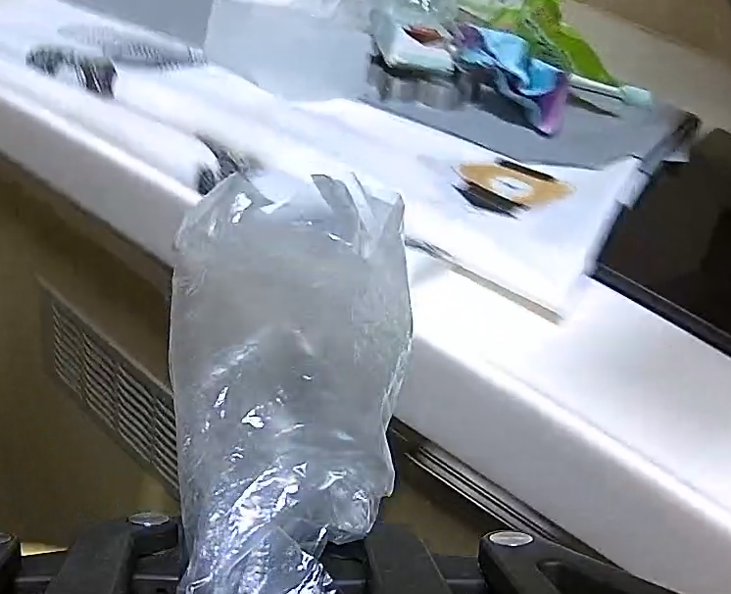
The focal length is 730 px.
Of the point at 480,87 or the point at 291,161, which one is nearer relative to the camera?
the point at 291,161

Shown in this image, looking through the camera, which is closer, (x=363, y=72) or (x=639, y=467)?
(x=639, y=467)

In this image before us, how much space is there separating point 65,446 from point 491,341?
1.339 ft

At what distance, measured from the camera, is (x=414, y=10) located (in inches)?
19.36

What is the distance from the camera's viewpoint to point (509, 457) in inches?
9.54

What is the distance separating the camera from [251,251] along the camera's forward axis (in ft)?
0.394

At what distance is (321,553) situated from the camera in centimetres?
10.1

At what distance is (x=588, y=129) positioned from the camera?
48.7 centimetres

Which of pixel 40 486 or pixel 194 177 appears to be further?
pixel 40 486

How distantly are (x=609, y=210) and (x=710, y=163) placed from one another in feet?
0.779

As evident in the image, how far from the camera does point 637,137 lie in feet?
1.442

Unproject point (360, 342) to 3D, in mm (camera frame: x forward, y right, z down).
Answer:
(120, -1, 7)

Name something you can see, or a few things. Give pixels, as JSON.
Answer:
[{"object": "crumpled clear plastic bag", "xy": [289, 348]}]

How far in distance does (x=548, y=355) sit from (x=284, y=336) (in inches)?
6.27

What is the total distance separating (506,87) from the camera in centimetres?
46.2

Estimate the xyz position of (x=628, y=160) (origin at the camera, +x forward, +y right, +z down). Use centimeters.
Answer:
(37.8, 14.5, -7.4)

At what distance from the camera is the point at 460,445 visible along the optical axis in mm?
254

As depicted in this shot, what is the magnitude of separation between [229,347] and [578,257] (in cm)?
20.8
